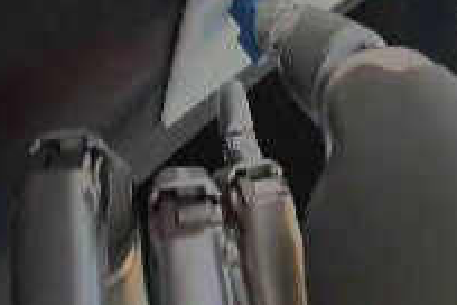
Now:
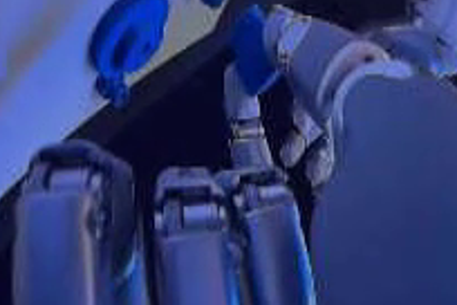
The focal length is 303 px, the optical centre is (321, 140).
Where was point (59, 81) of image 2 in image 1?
out of view
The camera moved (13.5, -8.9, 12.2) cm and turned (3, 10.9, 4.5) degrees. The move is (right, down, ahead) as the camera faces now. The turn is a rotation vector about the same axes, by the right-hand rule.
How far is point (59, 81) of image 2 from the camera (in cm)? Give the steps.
In image 1: out of view, so can't triangulate
Depth ≈ 14.0 cm
